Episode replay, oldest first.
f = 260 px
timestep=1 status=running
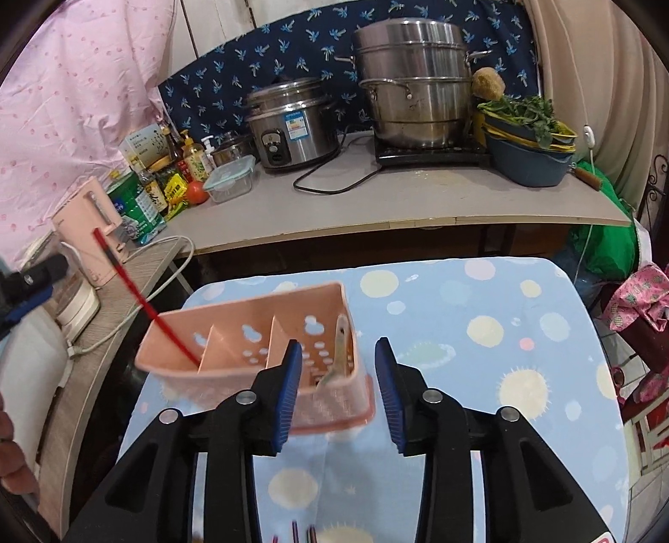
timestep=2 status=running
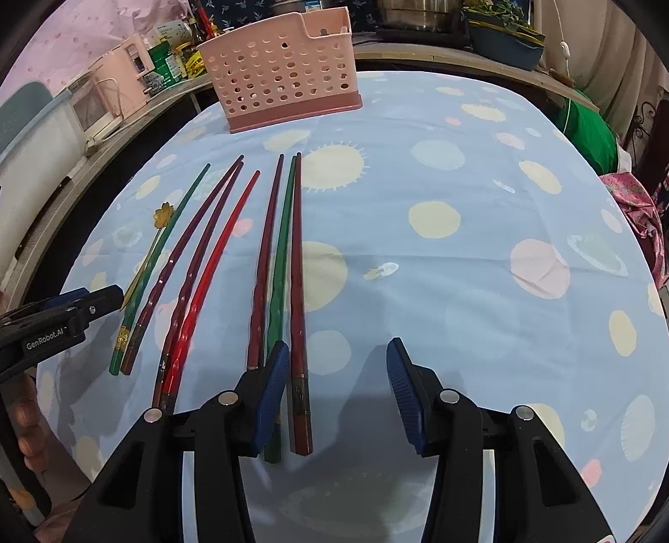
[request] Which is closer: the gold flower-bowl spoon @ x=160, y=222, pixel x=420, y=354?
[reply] Pixel x=420, y=354, it seems.
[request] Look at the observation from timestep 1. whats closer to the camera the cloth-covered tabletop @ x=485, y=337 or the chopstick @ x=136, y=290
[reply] The chopstick is nearer.
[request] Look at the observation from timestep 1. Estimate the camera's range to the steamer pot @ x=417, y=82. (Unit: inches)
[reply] 16.5 in from the camera.
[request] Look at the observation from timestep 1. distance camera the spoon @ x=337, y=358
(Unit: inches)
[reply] Looks like 8.1 in.
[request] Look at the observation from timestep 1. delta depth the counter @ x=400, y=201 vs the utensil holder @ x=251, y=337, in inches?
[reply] Estimated 9.6 in.
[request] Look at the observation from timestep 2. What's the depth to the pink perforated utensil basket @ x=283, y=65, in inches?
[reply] 9.3 in from the camera.
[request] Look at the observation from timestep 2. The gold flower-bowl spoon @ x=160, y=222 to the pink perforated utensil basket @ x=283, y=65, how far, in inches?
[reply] 8.8 in or so.
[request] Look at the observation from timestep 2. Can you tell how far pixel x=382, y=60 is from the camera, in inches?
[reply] Roughly 17.5 in.
